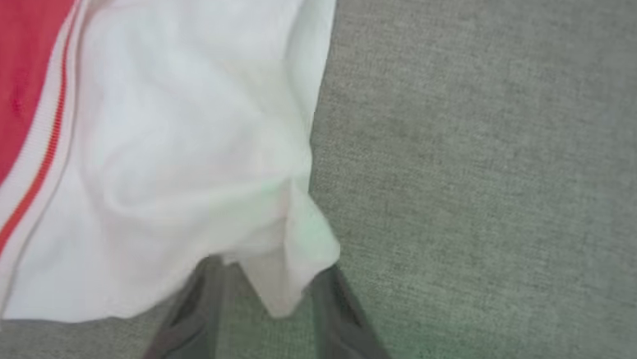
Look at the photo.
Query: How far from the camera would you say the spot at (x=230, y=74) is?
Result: approx. 4.4 inches
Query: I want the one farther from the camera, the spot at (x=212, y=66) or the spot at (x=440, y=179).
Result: the spot at (x=440, y=179)
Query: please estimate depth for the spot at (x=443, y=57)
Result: approx. 5.7 inches
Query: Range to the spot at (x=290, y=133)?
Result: approx. 4.2 inches
